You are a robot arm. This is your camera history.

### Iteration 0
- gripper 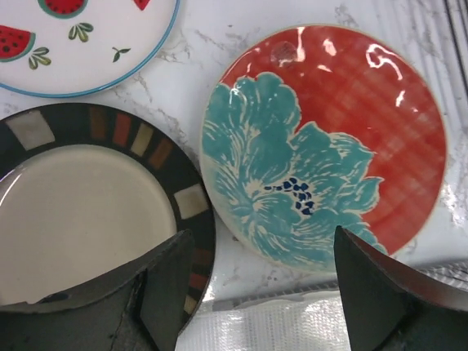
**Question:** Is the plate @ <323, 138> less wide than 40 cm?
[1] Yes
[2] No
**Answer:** 1


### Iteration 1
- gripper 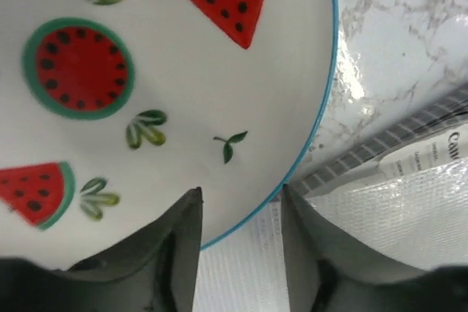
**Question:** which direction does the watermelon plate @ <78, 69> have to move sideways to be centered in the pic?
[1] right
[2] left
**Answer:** 1

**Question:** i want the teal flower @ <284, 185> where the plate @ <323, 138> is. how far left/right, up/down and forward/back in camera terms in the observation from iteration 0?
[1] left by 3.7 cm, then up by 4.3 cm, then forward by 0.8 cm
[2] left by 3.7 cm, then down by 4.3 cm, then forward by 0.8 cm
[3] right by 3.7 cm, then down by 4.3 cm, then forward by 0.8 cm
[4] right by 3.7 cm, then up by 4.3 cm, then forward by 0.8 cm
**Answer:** 4

